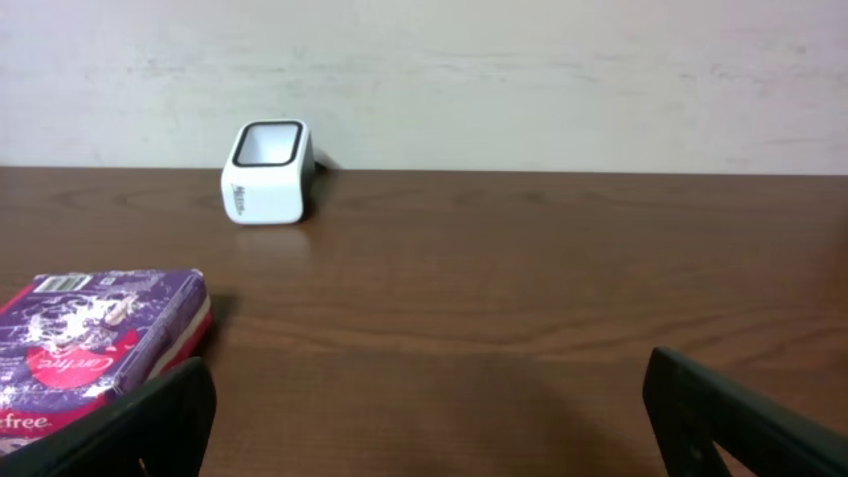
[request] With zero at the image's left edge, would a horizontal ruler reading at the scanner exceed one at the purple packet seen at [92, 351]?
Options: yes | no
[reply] yes
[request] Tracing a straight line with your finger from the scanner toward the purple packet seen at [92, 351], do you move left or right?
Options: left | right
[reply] left
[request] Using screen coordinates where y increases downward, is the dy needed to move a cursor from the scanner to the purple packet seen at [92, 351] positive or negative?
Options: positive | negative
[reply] positive
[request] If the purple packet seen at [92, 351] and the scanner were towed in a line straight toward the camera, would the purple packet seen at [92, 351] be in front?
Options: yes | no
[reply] yes
